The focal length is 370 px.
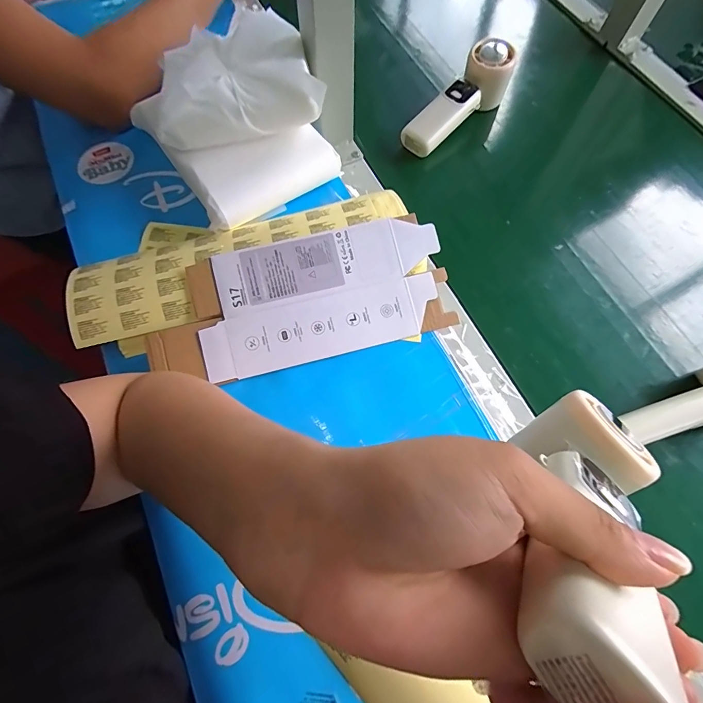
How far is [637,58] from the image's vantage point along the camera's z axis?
515 mm

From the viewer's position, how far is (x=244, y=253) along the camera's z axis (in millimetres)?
348

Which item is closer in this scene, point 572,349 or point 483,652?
point 483,652

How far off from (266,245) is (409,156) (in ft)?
0.771

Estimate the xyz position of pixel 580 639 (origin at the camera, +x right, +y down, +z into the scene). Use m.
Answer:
(0.056, 0.071, 0.091)

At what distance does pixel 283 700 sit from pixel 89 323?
0.339 meters

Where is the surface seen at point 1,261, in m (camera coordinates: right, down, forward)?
(-0.684, -0.176, 0.727)

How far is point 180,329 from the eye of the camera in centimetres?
34.1

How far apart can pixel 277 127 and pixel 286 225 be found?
9.6 centimetres

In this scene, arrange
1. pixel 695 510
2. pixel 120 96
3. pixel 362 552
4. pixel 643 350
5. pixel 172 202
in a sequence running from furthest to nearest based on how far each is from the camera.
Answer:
pixel 120 96 > pixel 172 202 > pixel 643 350 > pixel 695 510 > pixel 362 552

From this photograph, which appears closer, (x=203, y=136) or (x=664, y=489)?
(x=664, y=489)

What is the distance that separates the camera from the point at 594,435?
18.6 cm

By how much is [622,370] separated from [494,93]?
37.1 centimetres

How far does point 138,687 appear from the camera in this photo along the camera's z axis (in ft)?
0.755

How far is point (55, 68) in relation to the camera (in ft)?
1.659

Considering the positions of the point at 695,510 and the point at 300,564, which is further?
the point at 695,510

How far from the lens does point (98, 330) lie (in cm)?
33.8

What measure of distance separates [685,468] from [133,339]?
511mm

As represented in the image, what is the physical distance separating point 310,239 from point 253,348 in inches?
4.56

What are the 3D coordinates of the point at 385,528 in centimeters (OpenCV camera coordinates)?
(0.9, 4.7, 9.9)

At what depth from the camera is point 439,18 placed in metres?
0.560

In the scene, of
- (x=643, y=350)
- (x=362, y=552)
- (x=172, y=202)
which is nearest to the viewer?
(x=362, y=552)

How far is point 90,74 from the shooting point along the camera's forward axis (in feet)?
1.757
